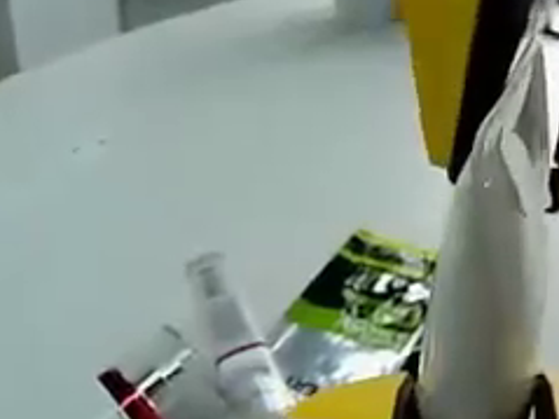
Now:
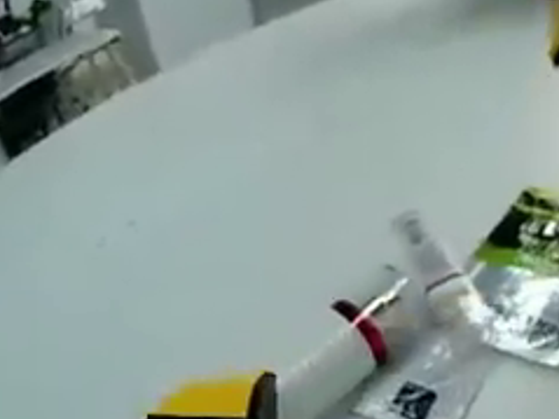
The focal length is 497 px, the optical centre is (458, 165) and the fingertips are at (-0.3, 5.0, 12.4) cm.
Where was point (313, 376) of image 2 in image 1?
out of view
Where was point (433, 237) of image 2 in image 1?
[233, 291]
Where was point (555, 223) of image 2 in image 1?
[389, 277]
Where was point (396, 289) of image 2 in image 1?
[179, 360]
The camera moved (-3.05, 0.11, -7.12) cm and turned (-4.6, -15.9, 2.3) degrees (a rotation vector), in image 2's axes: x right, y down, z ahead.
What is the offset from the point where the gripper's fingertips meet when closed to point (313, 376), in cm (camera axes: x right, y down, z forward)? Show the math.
Same point in image 1: out of view, so can't triangulate
Estimated depth ≈ 24.8 cm
Right of the camera ≈ -8.0 cm
Down from the camera ≈ 11.6 cm
From the fingertips = (right, down, depth) - fingertips = (-8.0, 11.6, 24.8) - (-0.3, 5.0, 12.4) = (-7.7, 6.6, 12.4) cm
Between the fingers? no
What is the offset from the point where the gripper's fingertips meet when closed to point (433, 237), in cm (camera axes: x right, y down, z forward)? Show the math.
Same point in image 1: (233, 291)
Lens distortion: too large to triangulate
Estimated depth ≈ 33.6 cm
Right of the camera = (x - centre x) · depth / focal length = (433 - 458) · 33.6 / 497 = -1.7 cm
Down from the camera = (y - centre y) · depth / focal length = (237 - 165) · 33.6 / 497 = 4.9 cm
From the fingertips = (right, down, depth) - fingertips = (-1.7, 4.9, 33.6) - (-0.3, 5.0, 12.4) = (-1.4, -0.1, 21.2) cm
Between the fingers? no
